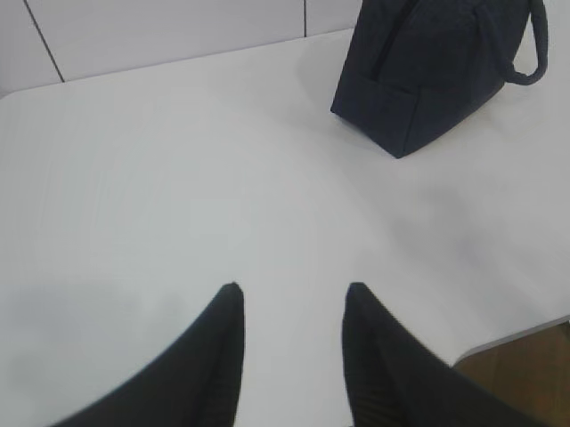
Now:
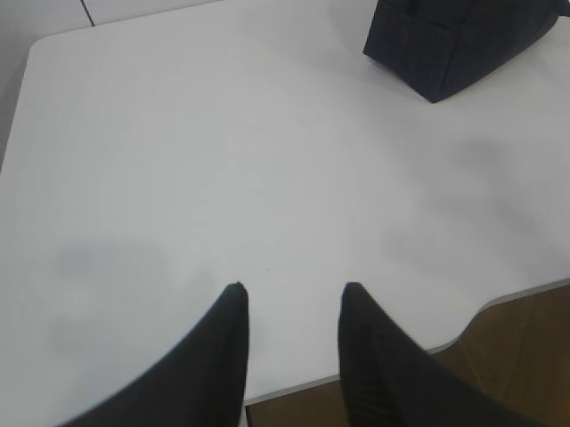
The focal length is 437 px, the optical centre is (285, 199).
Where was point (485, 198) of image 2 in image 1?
[453, 250]
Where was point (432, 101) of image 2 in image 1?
[396, 157]
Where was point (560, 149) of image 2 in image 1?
[517, 202]
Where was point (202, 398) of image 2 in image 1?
on the gripper
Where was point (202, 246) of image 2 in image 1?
[179, 307]
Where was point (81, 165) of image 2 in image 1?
[50, 224]
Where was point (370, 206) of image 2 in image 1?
[345, 260]
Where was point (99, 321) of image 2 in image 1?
[70, 392]
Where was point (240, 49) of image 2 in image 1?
[212, 106]
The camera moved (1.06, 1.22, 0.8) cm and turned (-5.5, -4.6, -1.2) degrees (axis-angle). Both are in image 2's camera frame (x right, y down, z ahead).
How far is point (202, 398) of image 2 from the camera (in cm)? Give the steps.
Same point in image 1: it moves with the camera, so can't triangulate
Estimated depth: about 6.8 cm
